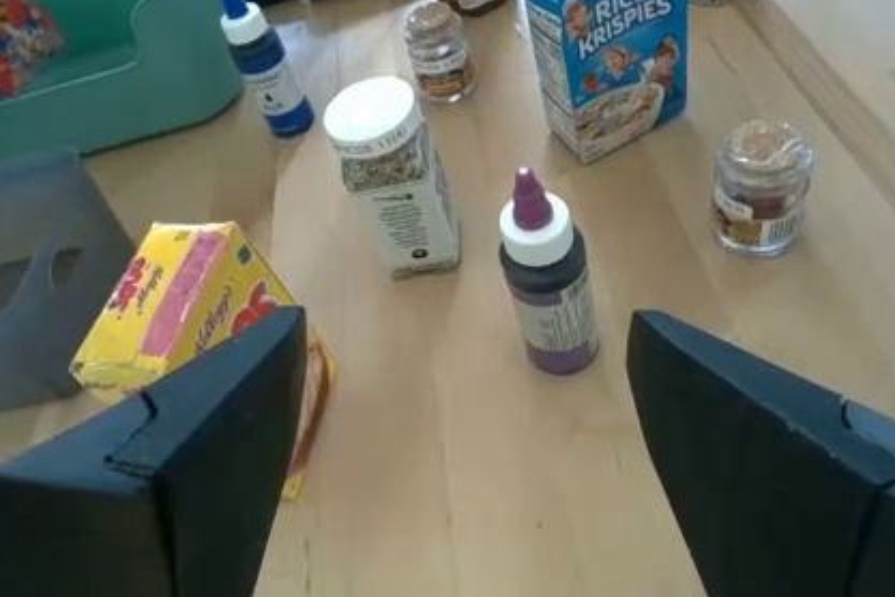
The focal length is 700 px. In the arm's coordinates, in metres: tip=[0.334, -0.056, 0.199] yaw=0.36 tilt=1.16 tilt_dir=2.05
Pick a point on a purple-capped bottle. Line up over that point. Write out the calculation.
Purple-capped bottle: at (539, 235)
Spot straight below the gripper: below the picture
Error right in the picture ≈ 0.015 m
Error up in the picture ≈ 0.122 m
Picture right, in the arm's axes = (cos(yaw), sin(yaw)) = (cos(0.36), sin(0.36)) = (0.936, 0.352)
Picture up, in the arm's axes = (-sin(yaw), cos(yaw)) = (-0.352, 0.936)
Move = error right · picture right + error up · picture up = 0.015 · (0.936, 0.352) + 0.122 · (-0.352, 0.936) = (-0.029, 0.119) m
New position = tip + move = (0.334, -0.056) + (-0.029, 0.119) = (0.305, 0.063) m
Distance to move = √((-0.029)² + 0.119²) = 0.122 m
Lined up to begin with (within 0.02 m)? 0.122 ≥ 0.02, so no
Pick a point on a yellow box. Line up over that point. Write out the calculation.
Yellow box: at (202, 286)
Spot straight below the gripper: below the picture
Error right in the picture ≈ -0.114 m
Error up in the picture ≈ 0.107 m
Picture right, in the arm's axes = (cos(yaw), sin(yaw)) = (cos(0.36), sin(0.36)) = (0.936, 0.352)
Picture up, in the arm's axes = (-sin(yaw), cos(yaw)) = (-0.352, 0.936)
Move = error right · picture right + error up · picture up = -0.114 · (0.936, 0.352) + 0.107 · (-0.352, 0.936) = (-0.144, 0.060) m
New position = tip + move = (0.334, -0.056) + (-0.144, 0.060) = (0.190, 0.004) m
Distance to move = √((-0.144)² + 0.060²) = 0.156 m
Lined up to begin with (within 0.02 m)? 0.156 ≥ 0.02, so no
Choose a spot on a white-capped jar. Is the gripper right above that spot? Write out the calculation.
White-capped jar: at (374, 117)
Spot straight below the gripper: below the picture
Error right in the picture ≈ -0.050 m
Error up in the picture ≈ 0.200 m
Picture right, in the arm's axes = (cos(yaw), sin(yaw)) = (cos(0.36), sin(0.36)) = (0.936, 0.352)
Picture up, in the arm's axes = (-sin(yaw), cos(yaw)) = (-0.352, 0.936)
Move = error right · picture right + error up · picture up = -0.050 · (0.936, 0.352) + 0.200 · (-0.352, 0.936) = (-0.117, 0.170) m
New position = tip + move = (0.334, -0.056) + (-0.117, 0.170) = (0.217, 0.114) m
Distance to move = √((-0.117)² + 0.170²) = 0.206 m
Lined up (within 0.02 m)? 0.206 ≥ 0.02, so no
